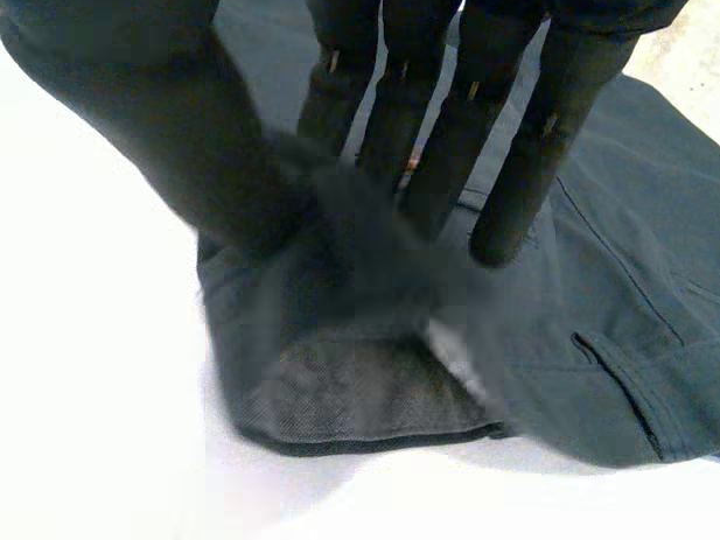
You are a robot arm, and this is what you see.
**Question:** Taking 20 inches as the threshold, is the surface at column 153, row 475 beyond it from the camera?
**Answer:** no

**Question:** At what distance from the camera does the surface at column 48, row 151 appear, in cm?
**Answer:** 29.5 centimetres

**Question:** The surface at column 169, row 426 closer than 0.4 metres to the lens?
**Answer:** yes

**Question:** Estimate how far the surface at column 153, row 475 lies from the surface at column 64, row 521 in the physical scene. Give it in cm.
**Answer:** 3.9 centimetres

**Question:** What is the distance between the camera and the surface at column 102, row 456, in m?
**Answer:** 0.218 metres

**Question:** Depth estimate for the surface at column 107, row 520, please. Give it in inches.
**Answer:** 8.1 inches

